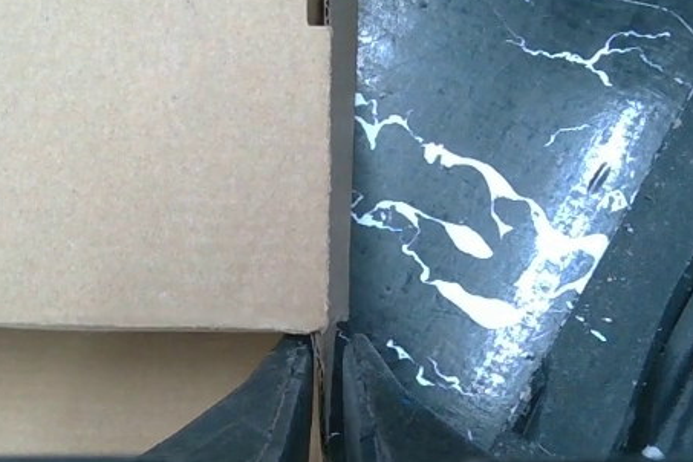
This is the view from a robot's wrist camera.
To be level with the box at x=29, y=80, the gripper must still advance 0.033 m.
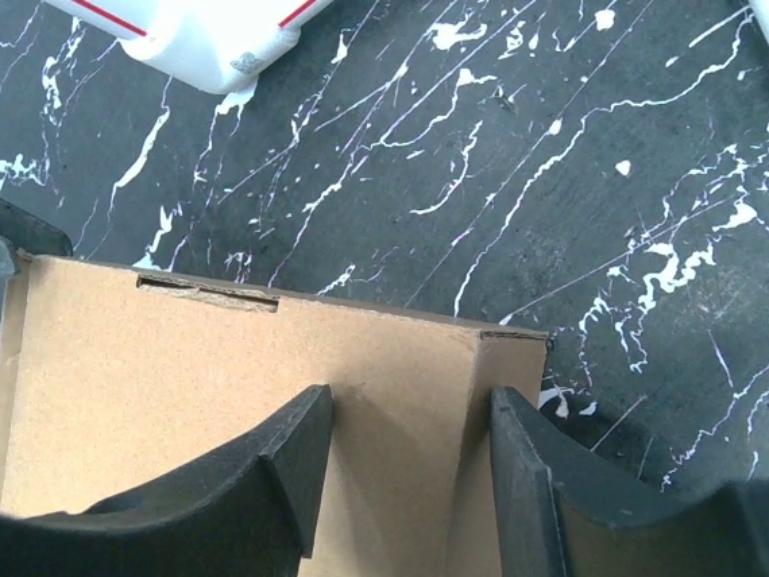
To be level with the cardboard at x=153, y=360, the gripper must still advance 0.030 m.
